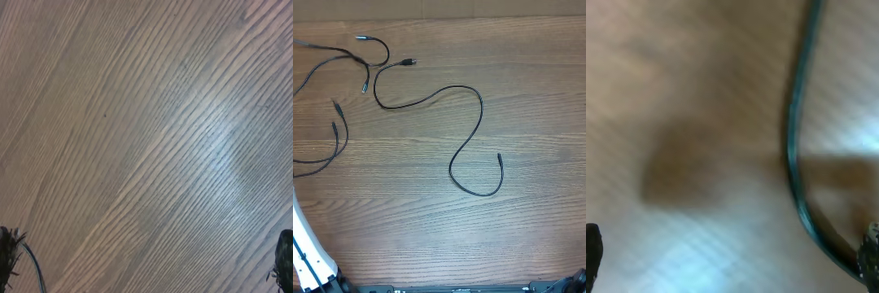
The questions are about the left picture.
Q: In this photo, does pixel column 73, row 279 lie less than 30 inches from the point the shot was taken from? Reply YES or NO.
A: YES
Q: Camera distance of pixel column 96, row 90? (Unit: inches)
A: 15
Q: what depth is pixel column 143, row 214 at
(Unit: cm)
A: 36
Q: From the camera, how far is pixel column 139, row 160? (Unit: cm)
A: 36
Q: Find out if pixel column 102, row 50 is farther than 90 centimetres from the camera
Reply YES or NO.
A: NO
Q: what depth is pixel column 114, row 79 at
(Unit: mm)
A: 371
